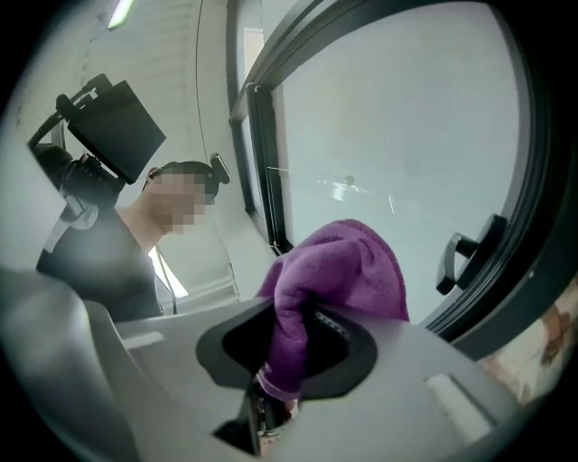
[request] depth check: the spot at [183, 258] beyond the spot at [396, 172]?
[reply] yes
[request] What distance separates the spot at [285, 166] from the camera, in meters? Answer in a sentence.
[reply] The spot at [285, 166] sits about 0.59m away.
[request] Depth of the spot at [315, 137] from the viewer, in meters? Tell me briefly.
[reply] 0.39m or so.
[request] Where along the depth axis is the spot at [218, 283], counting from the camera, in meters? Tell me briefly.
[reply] Estimated at 1.95m.
